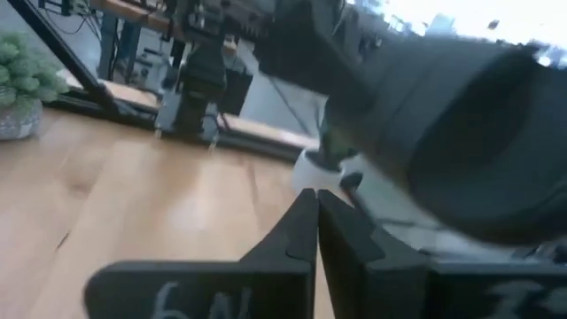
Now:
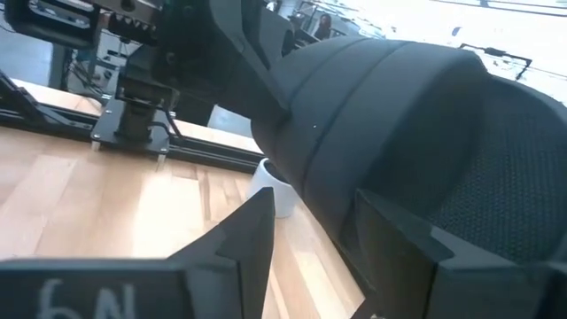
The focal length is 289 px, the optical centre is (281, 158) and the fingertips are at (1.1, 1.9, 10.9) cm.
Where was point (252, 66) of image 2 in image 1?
[343, 61]
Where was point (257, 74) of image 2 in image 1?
[347, 67]
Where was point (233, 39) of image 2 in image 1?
[331, 42]
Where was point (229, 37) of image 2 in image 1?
[328, 41]
